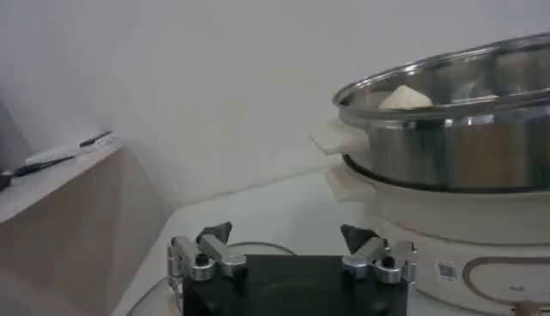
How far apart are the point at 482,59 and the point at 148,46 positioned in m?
0.618

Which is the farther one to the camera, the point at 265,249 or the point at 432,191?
the point at 265,249

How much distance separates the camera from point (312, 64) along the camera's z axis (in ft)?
2.055

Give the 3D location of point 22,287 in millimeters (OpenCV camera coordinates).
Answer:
(-749, 385, 846)

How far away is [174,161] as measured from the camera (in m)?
0.713

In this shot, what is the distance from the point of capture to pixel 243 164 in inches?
28.11

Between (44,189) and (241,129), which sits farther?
(241,129)

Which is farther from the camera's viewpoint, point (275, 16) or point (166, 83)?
point (166, 83)

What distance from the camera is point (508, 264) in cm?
23.4

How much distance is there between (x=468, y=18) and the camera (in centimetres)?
58.8

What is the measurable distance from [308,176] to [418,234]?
1.383 feet

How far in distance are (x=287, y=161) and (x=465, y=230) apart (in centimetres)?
49.1

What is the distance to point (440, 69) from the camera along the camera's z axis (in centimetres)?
41.7

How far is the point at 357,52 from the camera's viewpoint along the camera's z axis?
0.615 metres

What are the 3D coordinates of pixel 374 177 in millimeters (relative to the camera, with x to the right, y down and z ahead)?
(99, 19, 280)

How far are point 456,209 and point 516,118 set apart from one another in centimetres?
8.3

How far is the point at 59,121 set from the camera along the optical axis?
67.9cm

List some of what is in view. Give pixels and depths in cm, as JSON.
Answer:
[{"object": "steamer", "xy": [447, 146], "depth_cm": 21.1}]
